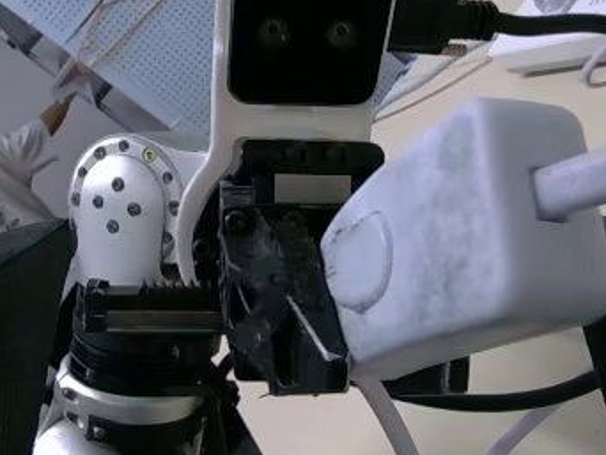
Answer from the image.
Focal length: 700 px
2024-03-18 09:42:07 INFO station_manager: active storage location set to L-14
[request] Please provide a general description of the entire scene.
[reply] The photograph shows white and black robotic hardware at close range, with a large, smudged, pale block-shaped object beside it on the right. Black and pale cables run across a light-coloured surface. Perforated panels and part of a person are visible in the background at the upper left.
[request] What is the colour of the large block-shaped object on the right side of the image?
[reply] White with greyish smudges
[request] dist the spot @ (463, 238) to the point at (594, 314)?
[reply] 0.015 metres
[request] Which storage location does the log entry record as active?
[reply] L-14
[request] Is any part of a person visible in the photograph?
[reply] Yes, part of a person's arm is visible at the left edge.
